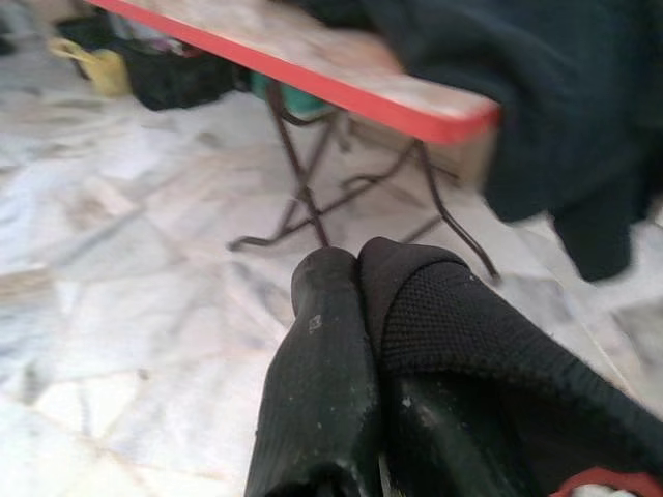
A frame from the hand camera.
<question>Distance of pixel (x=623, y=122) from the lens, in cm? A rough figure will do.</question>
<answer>30 cm</answer>
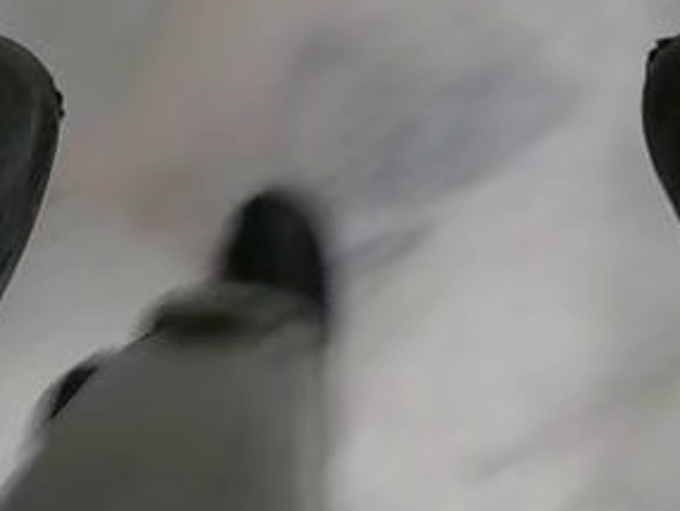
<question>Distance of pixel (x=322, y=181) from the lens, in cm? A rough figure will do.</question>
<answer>61 cm</answer>
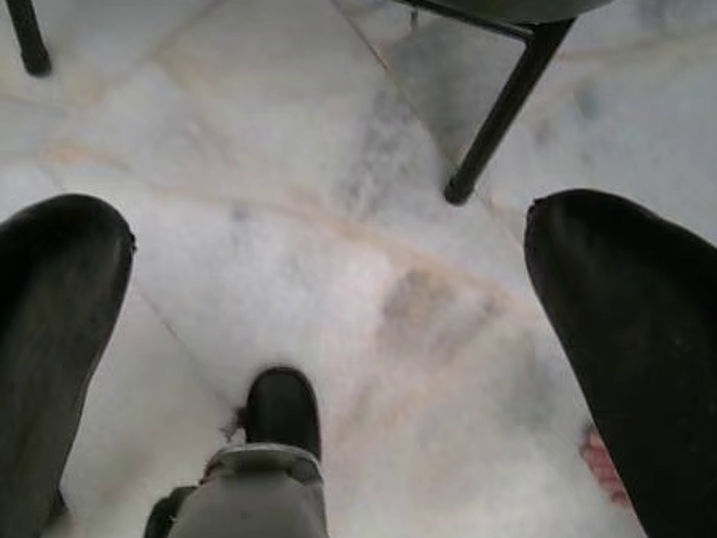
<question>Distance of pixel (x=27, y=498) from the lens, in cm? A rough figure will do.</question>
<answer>7 cm</answer>
